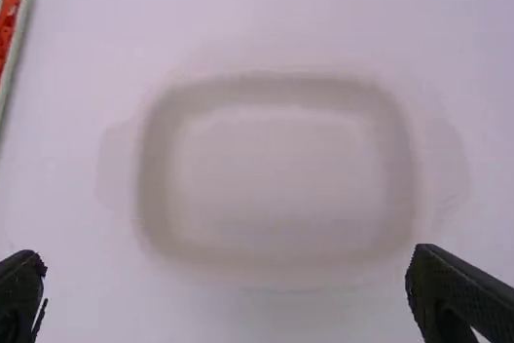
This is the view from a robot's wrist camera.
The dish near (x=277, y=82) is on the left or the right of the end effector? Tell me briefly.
Relative to the end effector, the dish near (x=277, y=82) falls on the right.
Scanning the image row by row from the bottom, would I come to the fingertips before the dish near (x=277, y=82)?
Yes.
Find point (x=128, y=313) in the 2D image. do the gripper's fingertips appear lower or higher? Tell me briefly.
In the 2D image, the gripper's fingertips appear higher than point (x=128, y=313).
